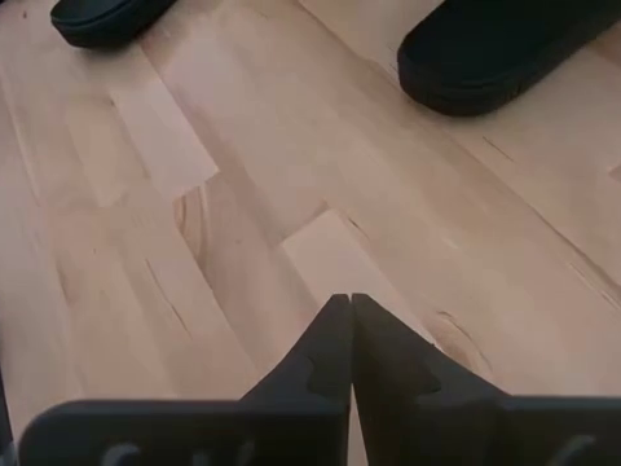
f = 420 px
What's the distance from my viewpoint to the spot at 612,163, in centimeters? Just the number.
24.2
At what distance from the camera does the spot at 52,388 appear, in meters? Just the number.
0.268
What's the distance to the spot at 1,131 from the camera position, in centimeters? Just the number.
40.0
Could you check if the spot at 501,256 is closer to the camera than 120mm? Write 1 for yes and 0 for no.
0
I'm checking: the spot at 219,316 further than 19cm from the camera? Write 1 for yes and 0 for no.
1
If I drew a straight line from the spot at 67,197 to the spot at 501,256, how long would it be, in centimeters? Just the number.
32.2
